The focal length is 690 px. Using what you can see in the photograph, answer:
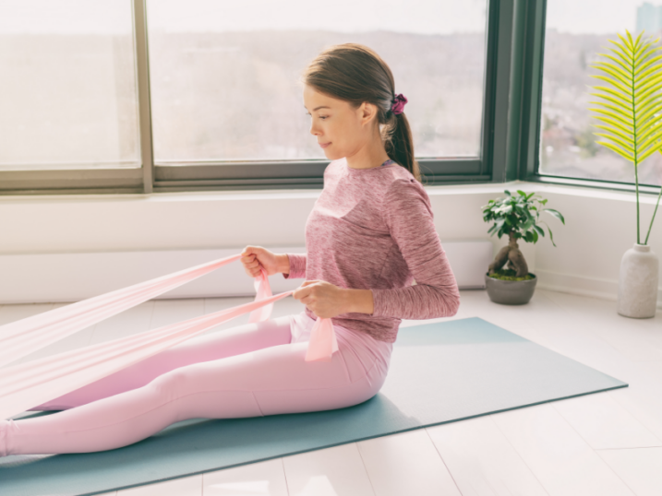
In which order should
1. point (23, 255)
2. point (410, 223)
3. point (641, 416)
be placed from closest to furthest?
point (410, 223), point (641, 416), point (23, 255)

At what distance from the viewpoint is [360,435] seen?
179 centimetres

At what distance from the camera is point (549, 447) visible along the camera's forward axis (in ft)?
5.87

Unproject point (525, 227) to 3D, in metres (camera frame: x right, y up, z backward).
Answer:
(0.84, 0.09, -3.00)

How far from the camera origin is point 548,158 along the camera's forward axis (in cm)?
348

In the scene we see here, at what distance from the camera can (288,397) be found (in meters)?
1.75

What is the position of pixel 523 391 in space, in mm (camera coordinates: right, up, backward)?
(586, -437, -2121)

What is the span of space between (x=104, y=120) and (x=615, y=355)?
239 cm

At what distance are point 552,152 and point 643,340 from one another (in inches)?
46.1

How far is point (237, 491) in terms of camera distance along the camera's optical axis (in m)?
1.54

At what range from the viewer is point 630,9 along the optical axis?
3.17m

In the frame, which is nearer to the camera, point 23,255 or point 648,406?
point 648,406

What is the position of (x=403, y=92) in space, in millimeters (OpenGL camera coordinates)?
(364, 779, -3457)

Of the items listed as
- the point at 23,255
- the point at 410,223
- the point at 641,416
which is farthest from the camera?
the point at 23,255

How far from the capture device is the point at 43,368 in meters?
1.48

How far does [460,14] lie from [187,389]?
99.1 inches

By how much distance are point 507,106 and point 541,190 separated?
46 centimetres

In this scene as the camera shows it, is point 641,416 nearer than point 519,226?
Yes

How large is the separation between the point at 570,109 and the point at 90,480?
279 cm

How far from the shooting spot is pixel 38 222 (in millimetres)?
3012

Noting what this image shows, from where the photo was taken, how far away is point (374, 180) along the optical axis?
66.8 inches

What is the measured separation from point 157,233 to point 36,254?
1.76ft

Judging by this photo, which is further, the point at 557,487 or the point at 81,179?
the point at 81,179
